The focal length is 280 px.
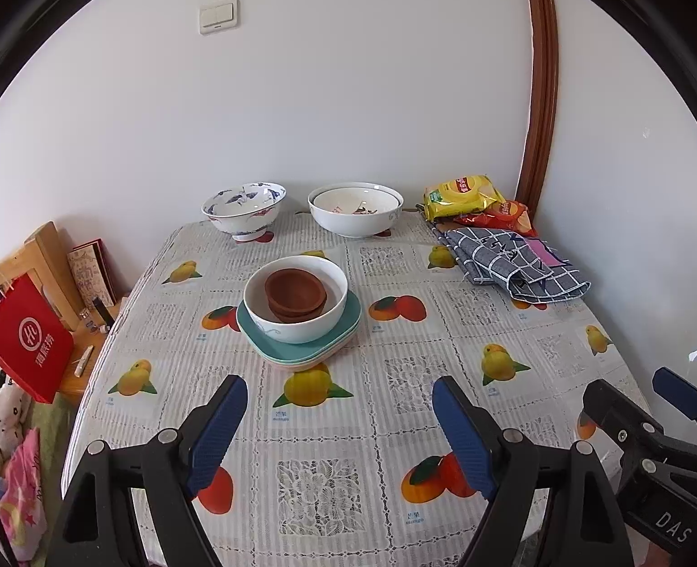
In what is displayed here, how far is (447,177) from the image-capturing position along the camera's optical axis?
26.39 inches

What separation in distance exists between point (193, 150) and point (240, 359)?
525 millimetres

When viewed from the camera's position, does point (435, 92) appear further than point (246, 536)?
Yes

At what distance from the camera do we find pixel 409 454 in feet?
0.766

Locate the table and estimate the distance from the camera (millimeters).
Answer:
(435, 488), 203 millimeters

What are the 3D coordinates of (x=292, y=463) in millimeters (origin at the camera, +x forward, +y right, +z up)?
(224, -54, -172)

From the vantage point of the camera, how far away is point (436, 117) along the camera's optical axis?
1.879 ft

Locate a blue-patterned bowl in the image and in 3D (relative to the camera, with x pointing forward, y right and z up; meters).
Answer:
(244, 205), at (0.599, -0.240, 0.184)

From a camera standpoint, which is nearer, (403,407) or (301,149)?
(403,407)

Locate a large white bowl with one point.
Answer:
[355, 214]

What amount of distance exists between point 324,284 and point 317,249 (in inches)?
7.19

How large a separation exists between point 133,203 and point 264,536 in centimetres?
78.9

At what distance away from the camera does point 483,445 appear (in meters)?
0.066

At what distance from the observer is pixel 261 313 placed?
30.3cm

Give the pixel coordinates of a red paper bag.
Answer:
(28,339)

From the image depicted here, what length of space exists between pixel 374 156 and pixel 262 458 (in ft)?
2.093

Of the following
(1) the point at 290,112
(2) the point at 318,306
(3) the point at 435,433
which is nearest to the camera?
(3) the point at 435,433

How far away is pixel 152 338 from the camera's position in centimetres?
33.5

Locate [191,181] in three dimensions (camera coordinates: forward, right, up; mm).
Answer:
(578, -384, 260)

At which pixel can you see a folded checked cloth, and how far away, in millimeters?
(516, 269), 368 millimeters

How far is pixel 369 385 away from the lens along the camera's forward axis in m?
0.299

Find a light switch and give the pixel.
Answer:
[218,15]

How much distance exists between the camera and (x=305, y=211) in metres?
0.661
